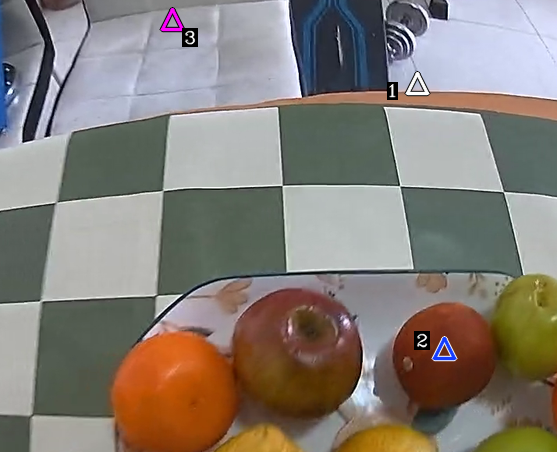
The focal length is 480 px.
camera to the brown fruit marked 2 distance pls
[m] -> Around 0.215 metres.
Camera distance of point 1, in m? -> Maybe 1.373 metres.
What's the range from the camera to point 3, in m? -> The depth is 0.874 metres.
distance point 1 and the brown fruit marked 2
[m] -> The distance is about 1.306 metres.
